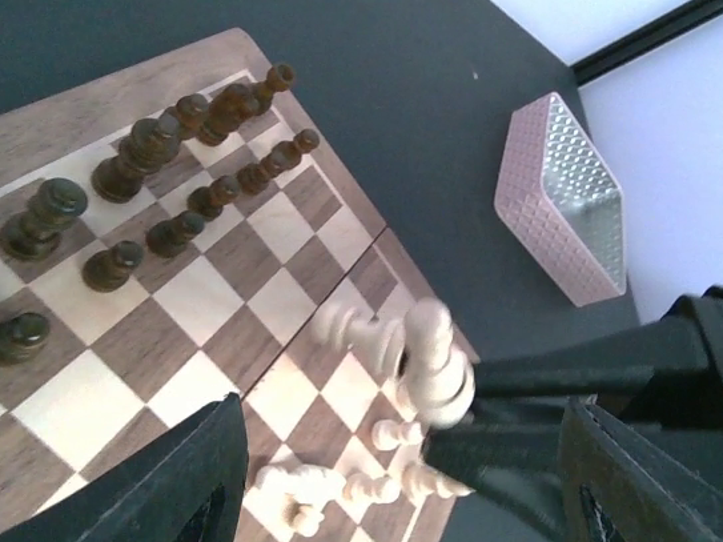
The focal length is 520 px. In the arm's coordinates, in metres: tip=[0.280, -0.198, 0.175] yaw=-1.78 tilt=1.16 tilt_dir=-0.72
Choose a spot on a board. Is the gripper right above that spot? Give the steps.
Board: pixel (208, 321)
Spot straight below the gripper: (104, 469)
Offset right in the image ~ 0.027 m
Offset up in the image ~ 0.062 m
Image right, in the arm's axes = (cos(yaw), sin(yaw)) = (cos(-1.78), sin(-1.78)) = (-0.208, -0.978)
Image up, in the arm's axes = (-sin(yaw), cos(yaw)) = (0.978, -0.208)
Move = offset right * image right + offset up * image up = 0.027 * (-0.208, -0.978) + 0.062 * (0.978, -0.208) = (0.055, -0.039) m
Goal = tip + move = (0.280, -0.198) + (0.055, -0.039) = (0.335, -0.237) m
Distance to move = sqrt(0.055**2 + (-0.039)**2) = 0.067 m
Lined up (within 0.02 m)? 0.067 >= 0.02, so no
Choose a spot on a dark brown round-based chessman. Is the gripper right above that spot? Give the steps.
Dark brown round-based chessman: pixel (16, 340)
Spot straight below the gripper: (104, 469)
Offset right in the image ~ -0.043 m
Offset up in the image ~ 0.032 m
Image right, in the arm's axes = (cos(yaw), sin(yaw)) = (cos(-1.78), sin(-1.78)) = (-0.208, -0.978)
Image up, in the arm's axes = (-sin(yaw), cos(yaw)) = (0.978, -0.208)
Move = offset right * image right + offset up * image up = -0.043 * (-0.208, -0.978) + 0.032 * (0.978, -0.208) = (0.040, 0.035) m
Goal = tip + move = (0.280, -0.198) + (0.040, 0.035) = (0.320, -0.163) m
Distance to move = sqrt(0.040**2 + 0.035**2) = 0.053 m
Lined up (within 0.02 m)? 0.053 >= 0.02, so no
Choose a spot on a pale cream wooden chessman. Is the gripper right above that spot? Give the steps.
Pale cream wooden chessman: pixel (389, 434)
Spot straight below the gripper: (104, 469)
Offset right in the image ~ 0.129 m
Offset up in the image ~ 0.026 m
Image right, in the arm's axes = (cos(yaw), sin(yaw)) = (cos(-1.78), sin(-1.78)) = (-0.208, -0.978)
Image up, in the arm's axes = (-sin(yaw), cos(yaw)) = (0.978, -0.208)
Move = offset right * image right + offset up * image up = 0.129 * (-0.208, -0.978) + 0.026 * (0.978, -0.208) = (-0.001, -0.132) m
Goal = tip + move = (0.280, -0.198) + (-0.001, -0.132) = (0.279, -0.330) m
Distance to move = sqrt((-0.001)**2 + (-0.132)**2) = 0.132 m
Lined up (within 0.02 m)? 0.132 >= 0.02, so no
